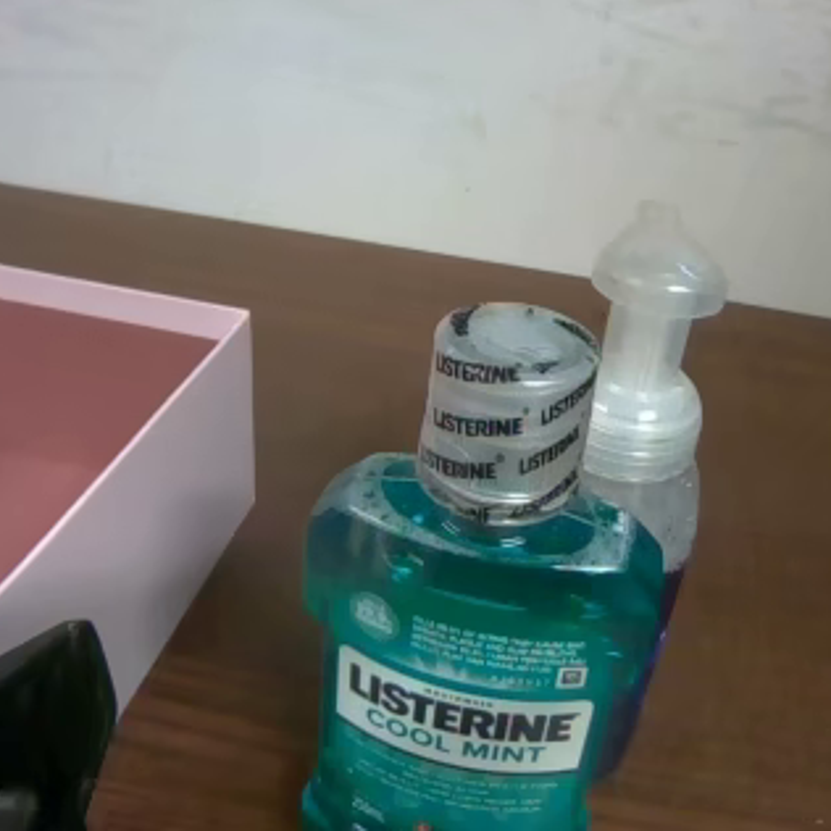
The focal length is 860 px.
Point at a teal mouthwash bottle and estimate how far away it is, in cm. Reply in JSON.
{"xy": [485, 577], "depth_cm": 16.1}
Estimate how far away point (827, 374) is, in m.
0.547
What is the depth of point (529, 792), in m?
0.180
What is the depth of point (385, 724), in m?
0.176
